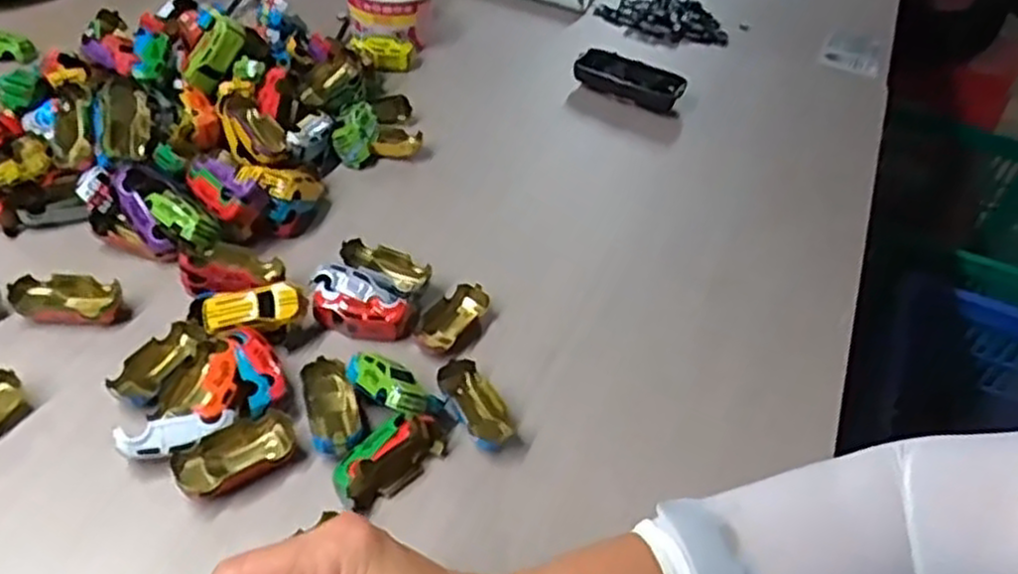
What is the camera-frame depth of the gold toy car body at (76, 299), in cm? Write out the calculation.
Edge pixels: (7, 298), (125, 303)
Real span across the view ~ 7.7 cm
Span in the image = sqrt((125 - 7)**2 + (303 - 298)**2) = 118 px
Focal length ~ 760 px
Distance from the camera = focal length * real span / span in the image = 760 * 7.7 / 118 = 49.6 cm
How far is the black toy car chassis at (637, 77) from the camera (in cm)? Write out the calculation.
Edge pixels: (574, 62), (680, 97)
Real span across the view ~ 11.2 cm
Span in the image = sqrt((680 - 574)**2 + (97 - 62)**2) = 112 px
Distance from the camera = focal length * real span / span in the image = 760 * 11.2 / 112 = 76.0 cm
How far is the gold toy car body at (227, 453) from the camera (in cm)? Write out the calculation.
Edge pixels: (175, 483), (293, 424)
Real span across the view ~ 7.3 cm
Span in the image = sqrt((293 - 175)**2 + (483 - 424)**2) = 132 px
Distance from the camera = focal length * real span / span in the image = 760 * 7.3 / 132 = 42.0 cm
